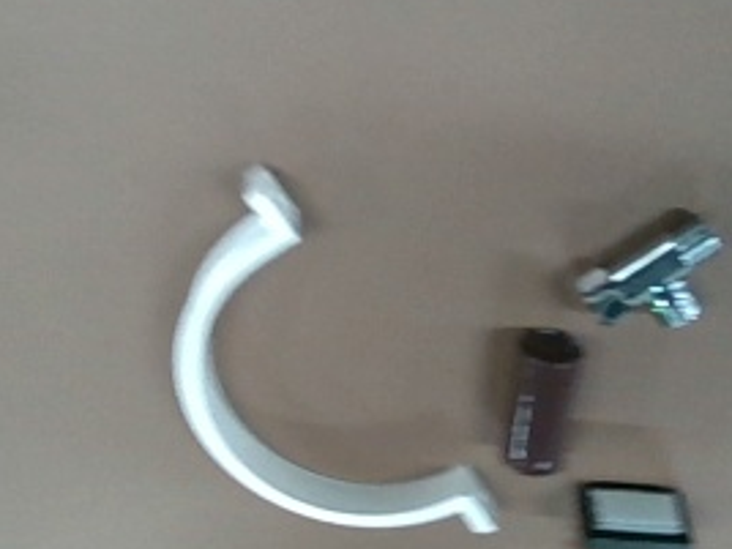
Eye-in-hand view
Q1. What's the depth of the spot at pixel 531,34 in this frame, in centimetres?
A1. 40.7cm

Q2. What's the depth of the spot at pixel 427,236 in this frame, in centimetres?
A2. 44.7cm

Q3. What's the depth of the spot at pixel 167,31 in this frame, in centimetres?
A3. 41.1cm

